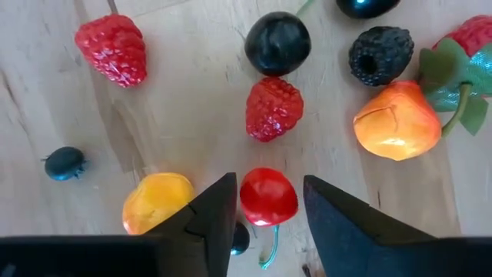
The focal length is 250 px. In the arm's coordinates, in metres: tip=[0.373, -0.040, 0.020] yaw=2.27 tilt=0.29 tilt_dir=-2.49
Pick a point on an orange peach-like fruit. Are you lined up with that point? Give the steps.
Orange peach-like fruit: pixel (397, 126)
Where the gripper would land: (271, 184)
Error right in the image ~ 0.046 m
Error up in the image ~ 0.025 m
Image right, in the arm's axes = (cos(yaw), sin(yaw)) = (cos(2.27), sin(2.27)) = (-0.644, 0.765)
Image up, in the arm's axes = (-sin(yaw), cos(yaw)) = (-0.765, -0.644)
Move = error right * image right + error up * image up = 0.046 * (-0.644, 0.765) + 0.025 * (-0.765, -0.644) = (-0.049, 0.019) m
Goal = tip + move = (0.373, -0.040) + (-0.049, 0.019) = (0.324, -0.021) m
Length of the move = sqrt((-0.049)**2 + 0.019**2) = 0.053 m
Lined up (within 0.02 m)? 0.053 >= 0.02, so no
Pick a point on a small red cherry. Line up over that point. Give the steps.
Small red cherry: pixel (268, 195)
Where the gripper would land: (271, 184)
Error right in the image ~ -0.003 m
Error up in the image ~ -0.002 m
Image right, in the arm's axes = (cos(yaw), sin(yaw)) = (cos(2.27), sin(2.27)) = (-0.644, 0.765)
Image up, in the arm's axes = (-sin(yaw), cos(yaw)) = (-0.765, -0.644)
Move = error right * image right + error up * image up = -0.003 * (-0.644, 0.765) + (-0.002) * (-0.765, -0.644) = (0.003, -0.001) m
Goal = tip + move = (0.373, -0.040) + (0.003, -0.001) = (0.376, -0.041) m
Length of the move = sqrt(0.003**2 + (-0.001)**2) = 0.003 m
Already lined up (within 0.02 m)? 0.003 < 0.02, so yes
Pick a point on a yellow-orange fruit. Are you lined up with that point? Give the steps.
Yellow-orange fruit: pixel (157, 201)
Where the gripper would land: (271, 184)
Error right in the image ~ -0.045 m
Error up in the image ~ -0.004 m
Image right, in the arm's axes = (cos(yaw), sin(yaw)) = (cos(2.27), sin(2.27)) = (-0.644, 0.765)
Image up, in the arm's axes = (-sin(yaw), cos(yaw)) = (-0.765, -0.644)
Move = error right * image right + error up * image up = -0.045 * (-0.644, 0.765) + (-0.004) * (-0.765, -0.644) = (0.032, -0.032) m
Goal = tip + move = (0.373, -0.040) + (0.032, -0.032) = (0.405, -0.072) m
Length of the move = sqrt(0.032**2 + (-0.032)**2) = 0.045 m
Lined up (within 0.02 m)? 0.045 >= 0.02, so no
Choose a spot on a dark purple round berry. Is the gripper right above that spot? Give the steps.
Dark purple round berry: pixel (277, 42)
Where the gripper would land: (271, 184)
Error right in the image ~ 0.001 m
Error up in the image ~ 0.057 m
Image right, in the arm's axes = (cos(yaw), sin(yaw)) = (cos(2.27), sin(2.27)) = (-0.644, 0.765)
Image up, in the arm's axes = (-sin(yaw), cos(yaw)) = (-0.765, -0.644)
Move = error right * image right + error up * image up = 0.001 * (-0.644, 0.765) + 0.057 * (-0.765, -0.644) = (-0.044, -0.036) m
Goal = tip + move = (0.373, -0.040) + (-0.044, -0.036) = (0.329, -0.076) m
Length of the move = sqrt((-0.044)**2 + (-0.036)**2) = 0.057 m
Lined up (within 0.02 m)? 0.057 >= 0.02, so no
